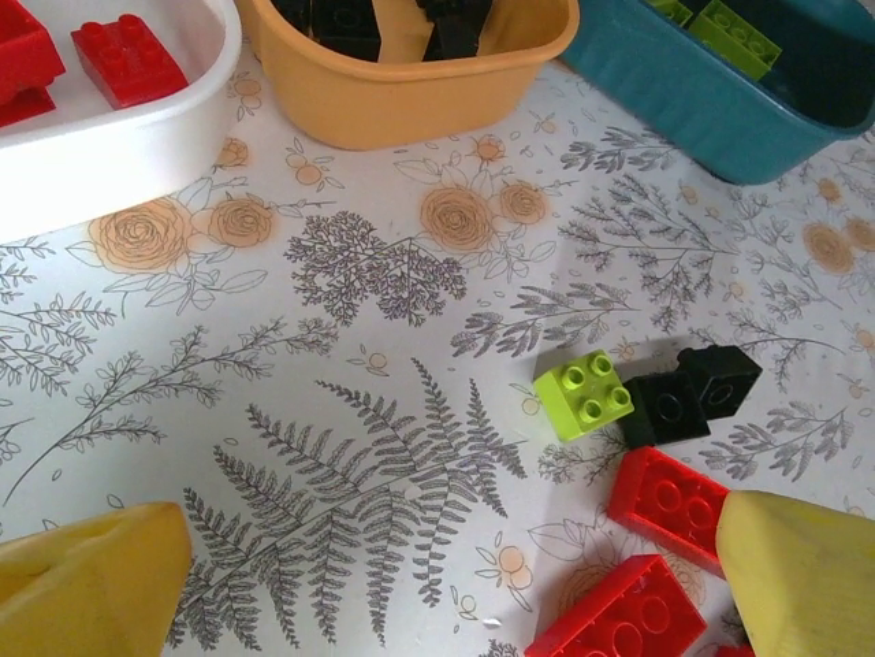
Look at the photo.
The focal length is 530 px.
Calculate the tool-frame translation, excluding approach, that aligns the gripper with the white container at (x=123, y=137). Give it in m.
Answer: The gripper should go 0.112 metres to the left and 0.052 metres up.
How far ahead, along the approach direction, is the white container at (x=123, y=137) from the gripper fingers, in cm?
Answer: Estimated 12.2 centimetres.
